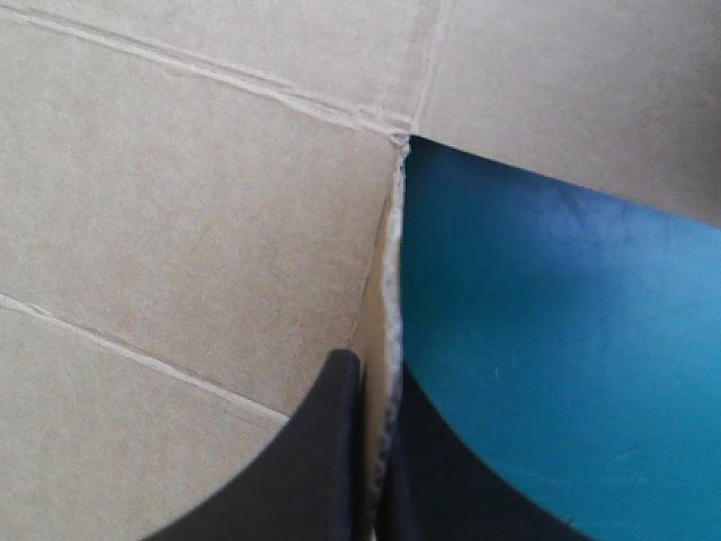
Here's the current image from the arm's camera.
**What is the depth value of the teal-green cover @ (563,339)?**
0.171 m

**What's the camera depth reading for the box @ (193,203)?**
0.186 m

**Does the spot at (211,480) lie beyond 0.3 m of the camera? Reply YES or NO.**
NO

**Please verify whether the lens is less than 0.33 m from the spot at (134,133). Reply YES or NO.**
YES

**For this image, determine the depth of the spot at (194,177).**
0.184 m

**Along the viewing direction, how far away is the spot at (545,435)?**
0.177 m

